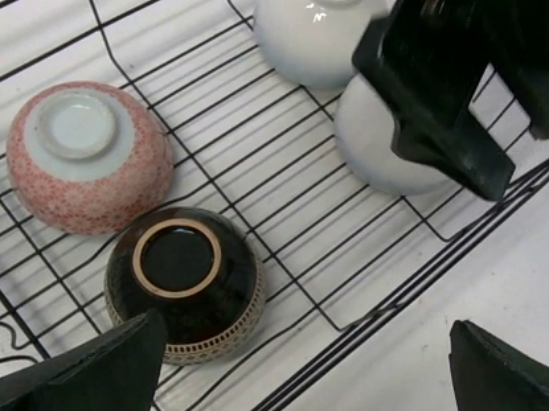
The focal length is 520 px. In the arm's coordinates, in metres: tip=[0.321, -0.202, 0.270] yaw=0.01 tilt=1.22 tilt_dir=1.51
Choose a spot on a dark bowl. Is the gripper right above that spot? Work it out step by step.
Dark bowl: pixel (183, 263)
Where the gripper would land: (257, 400)
Error right in the picture ≈ -0.053 m
Error up in the picture ≈ 0.074 m
Picture right, in the arm's axes = (cos(yaw), sin(yaw)) = (cos(0.01), sin(0.01)) = (1.000, 0.010)
Picture up, in the arm's axes = (-sin(yaw), cos(yaw)) = (-0.010, 1.000)
Move = error right * picture right + error up * picture up = -0.053 * (1.000, 0.010) + 0.074 * (-0.010, 1.000) = (-0.054, 0.073) m
Goal = tip + move = (0.321, -0.202) + (-0.054, 0.073) = (0.267, -0.129) m
Distance to move = sqrt((-0.054)^2 + 0.073^2) = 0.091 m
Lined up (within 0.02 m)? 0.091 >= 0.02, so no
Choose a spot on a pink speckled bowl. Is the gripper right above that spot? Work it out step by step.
Pink speckled bowl: pixel (87, 152)
Where the gripper would land: (257, 400)
Error right in the picture ≈ -0.123 m
Error up in the picture ≈ 0.148 m
Picture right, in the arm's axes = (cos(yaw), sin(yaw)) = (cos(0.01), sin(0.01)) = (1.000, 0.010)
Picture up, in the arm's axes = (-sin(yaw), cos(yaw)) = (-0.010, 1.000)
Move = error right * picture right + error up * picture up = -0.123 * (1.000, 0.010) + 0.148 * (-0.010, 1.000) = (-0.124, 0.147) m
Goal = tip + move = (0.321, -0.202) + (-0.124, 0.147) = (0.197, -0.055) m
Distance to move = sqrt((-0.124)^2 + 0.147^2) = 0.192 m
Lined up (within 0.02 m)? 0.192 >= 0.02, so no
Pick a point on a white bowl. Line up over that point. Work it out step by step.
White bowl: pixel (364, 124)
Where the gripper would land: (257, 400)
Error right in the picture ≈ 0.070 m
Error up in the picture ≈ 0.208 m
Picture right, in the arm's axes = (cos(yaw), sin(yaw)) = (cos(0.01), sin(0.01)) = (1.000, 0.010)
Picture up, in the arm's axes = (-sin(yaw), cos(yaw)) = (-0.010, 1.000)
Move = error right * picture right + error up * picture up = 0.070 * (1.000, 0.010) + 0.208 * (-0.010, 1.000) = (0.068, 0.209) m
Goal = tip + move = (0.321, -0.202) + (0.068, 0.209) = (0.389, 0.007) m
Distance to move = sqrt(0.068^2 + 0.209^2) = 0.220 m
Lined up before moving (within 0.02 m)? 0.220 >= 0.02, so no
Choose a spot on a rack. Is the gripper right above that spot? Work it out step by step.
Rack: pixel (147, 20)
Where the gripper would land: (257, 400)
Error right in the picture ≈ -0.115 m
Error up in the picture ≈ 0.321 m
Picture right, in the arm's axes = (cos(yaw), sin(yaw)) = (cos(0.01), sin(0.01)) = (1.000, 0.010)
Picture up, in the arm's axes = (-sin(yaw), cos(yaw)) = (-0.010, 1.000)
Move = error right * picture right + error up * picture up = -0.115 * (1.000, 0.010) + 0.321 * (-0.010, 1.000) = (-0.118, 0.320) m
Goal = tip + move = (0.321, -0.202) + (-0.118, 0.320) = (0.203, 0.118) m
Distance to move = sqrt((-0.118)^2 + 0.320^2) = 0.341 m
Lined up (within 0.02 m)? 0.341 >= 0.02, so no
